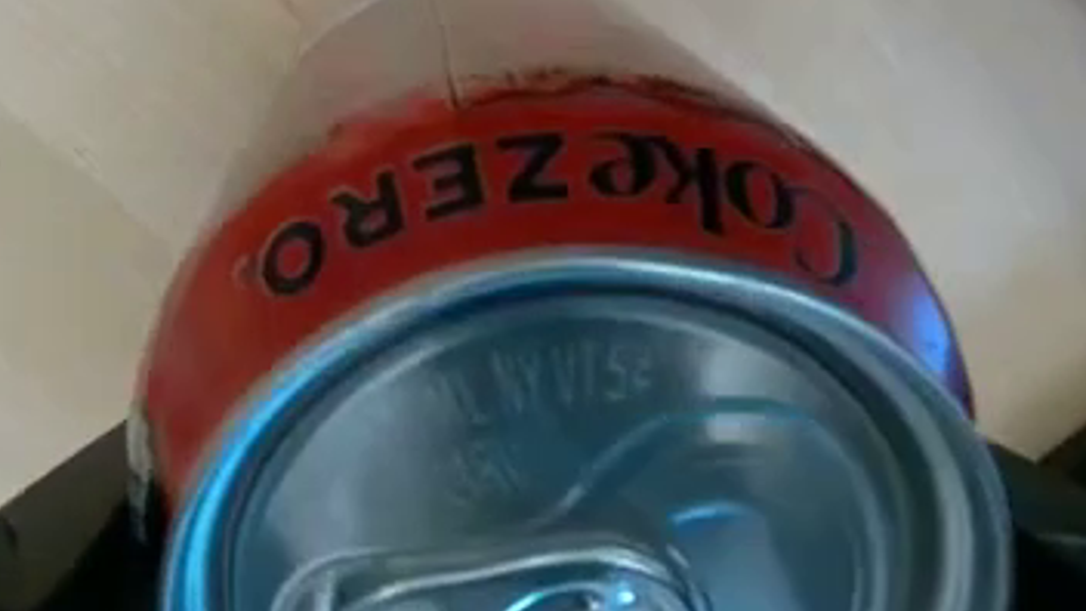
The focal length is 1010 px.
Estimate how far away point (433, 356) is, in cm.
6.4
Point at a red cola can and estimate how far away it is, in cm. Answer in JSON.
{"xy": [559, 452], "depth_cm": 6.5}
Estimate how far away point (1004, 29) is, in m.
0.172
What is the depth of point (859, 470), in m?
0.067
